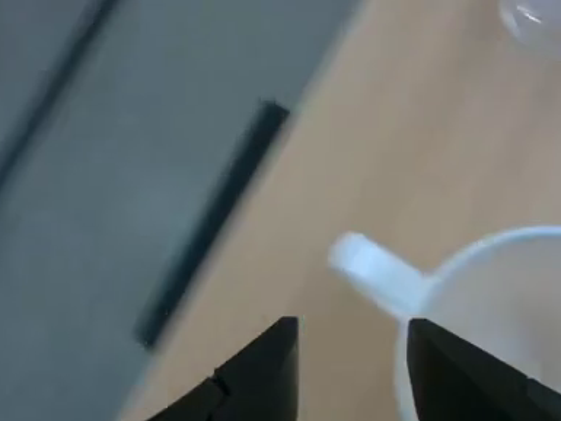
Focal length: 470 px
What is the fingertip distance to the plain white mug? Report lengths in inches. 3.6in away.
